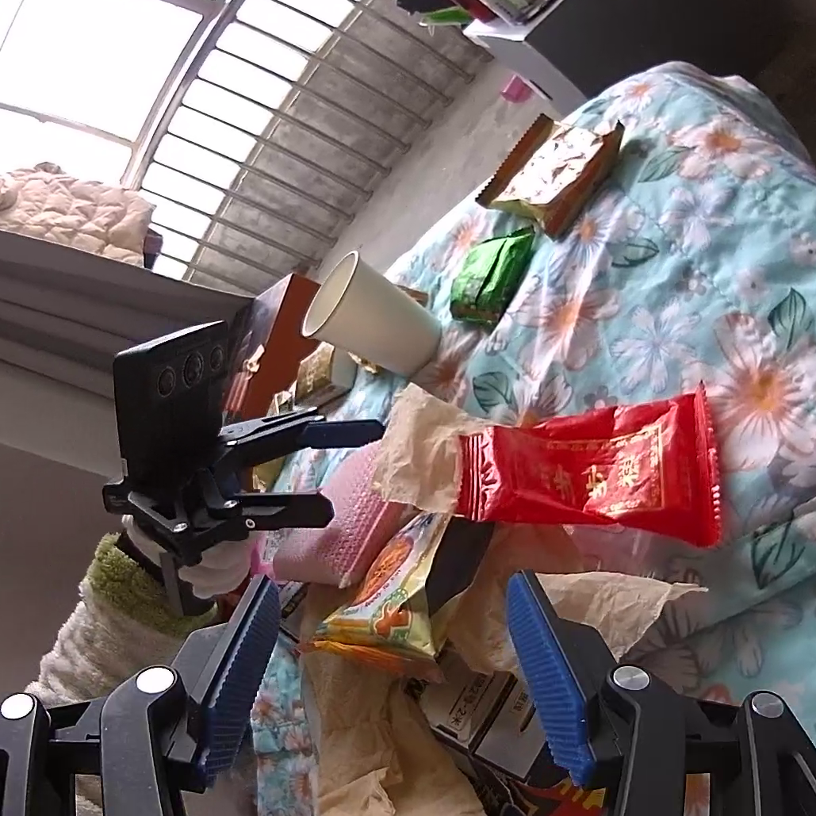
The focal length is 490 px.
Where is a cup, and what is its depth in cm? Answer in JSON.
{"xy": [361, 314], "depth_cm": 30.7}
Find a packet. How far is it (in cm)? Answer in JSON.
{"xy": [642, 468], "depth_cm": 16.3}
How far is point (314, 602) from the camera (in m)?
0.250
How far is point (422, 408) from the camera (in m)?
0.195
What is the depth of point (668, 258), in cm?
19.1
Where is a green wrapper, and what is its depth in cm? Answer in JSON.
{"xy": [492, 271], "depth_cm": 28.8}
